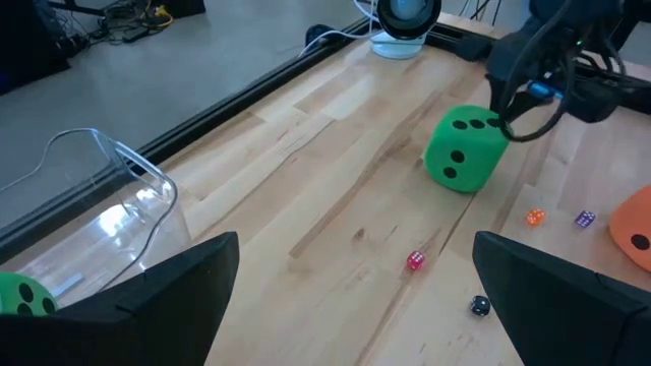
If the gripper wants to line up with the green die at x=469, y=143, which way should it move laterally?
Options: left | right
right
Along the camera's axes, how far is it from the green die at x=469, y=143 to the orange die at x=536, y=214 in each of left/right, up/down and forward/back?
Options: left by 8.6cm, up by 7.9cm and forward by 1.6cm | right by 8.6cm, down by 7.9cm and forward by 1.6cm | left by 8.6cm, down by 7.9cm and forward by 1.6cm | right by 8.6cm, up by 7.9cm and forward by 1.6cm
right by 8.6cm, down by 7.9cm and forward by 1.6cm
